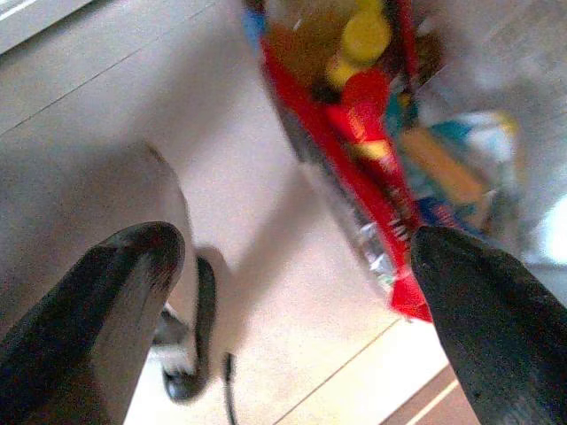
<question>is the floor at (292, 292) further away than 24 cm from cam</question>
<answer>Yes.</answer>
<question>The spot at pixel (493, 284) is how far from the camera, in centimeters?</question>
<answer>Around 6.8 cm.</answer>
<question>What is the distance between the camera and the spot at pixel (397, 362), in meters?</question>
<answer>Around 0.576 m.</answer>
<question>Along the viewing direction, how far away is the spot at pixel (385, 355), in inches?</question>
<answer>Around 22.8 in.</answer>
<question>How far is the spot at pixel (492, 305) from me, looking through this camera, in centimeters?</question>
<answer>Around 6.7 cm.</answer>
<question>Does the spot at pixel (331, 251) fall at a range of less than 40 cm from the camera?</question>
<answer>No.</answer>
